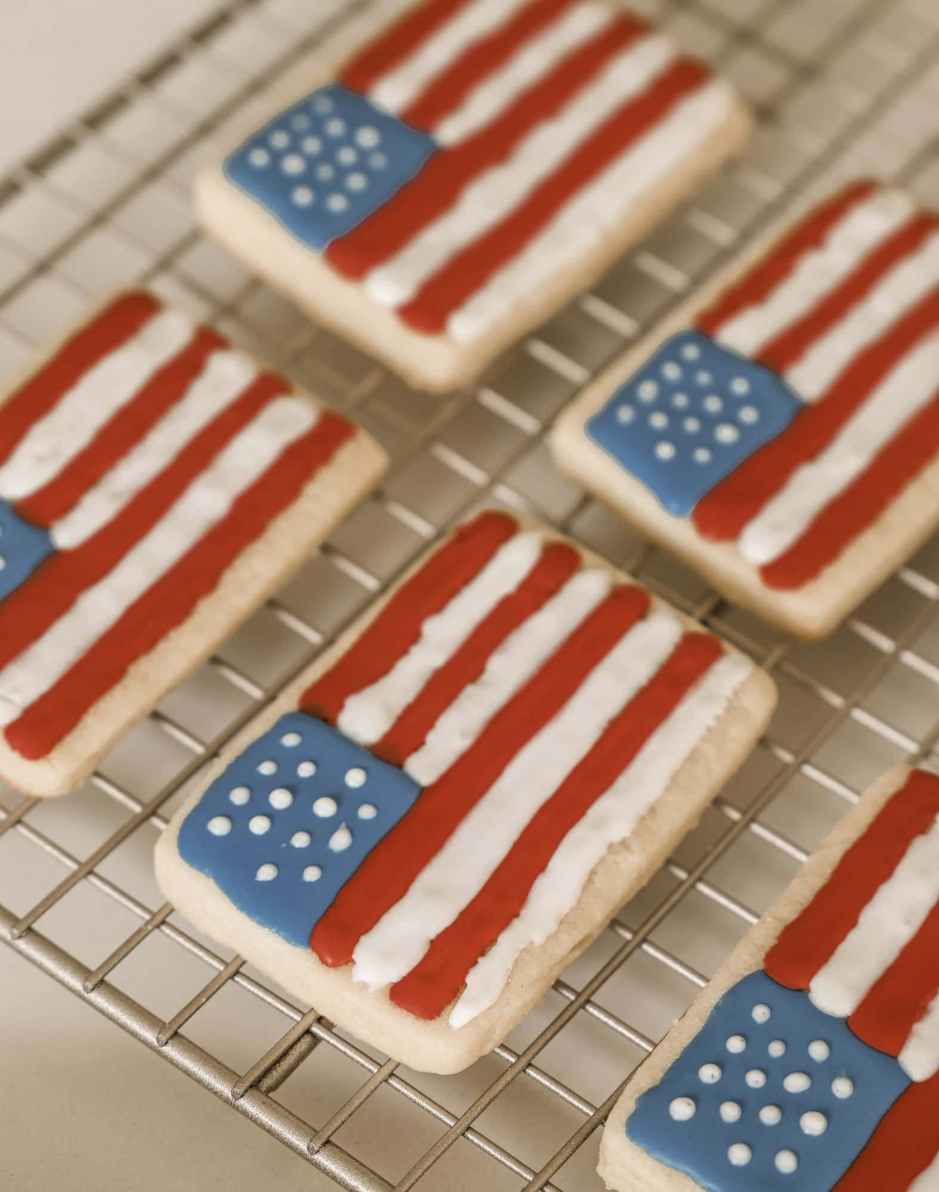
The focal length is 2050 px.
The depth at the decorated sugar cookie at x=462, y=793 is 272 mm.
distance from the red icing stripe at x=547, y=833 to the decorated sugar cookie at x=462, y=793 is roughly 12 mm
The blue icing square at x=293, y=821 lies at a distance from the white icing stripe at x=603, y=833 of about 41 mm.
The distance from the camera to the white icing stripe at x=603, y=833 is 271 mm.
The red icing stripe at x=547, y=833 appears at a camera distance of 271 mm.
From the lens, the blue icing square at x=293, y=821 is about 270 mm away.
The depth at the point at x=614, y=421 is 302 mm.
